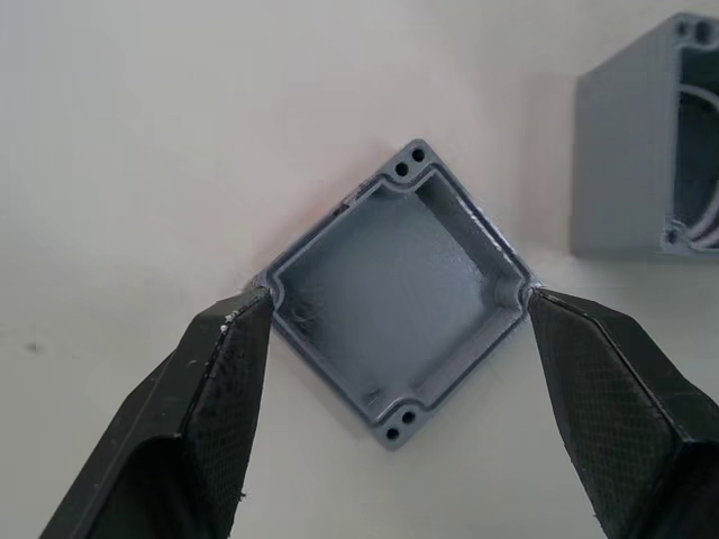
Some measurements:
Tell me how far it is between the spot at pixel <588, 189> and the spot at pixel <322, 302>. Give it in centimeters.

10.5

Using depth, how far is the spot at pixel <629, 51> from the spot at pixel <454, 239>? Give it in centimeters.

8.4

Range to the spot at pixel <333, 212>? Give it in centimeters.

14.0

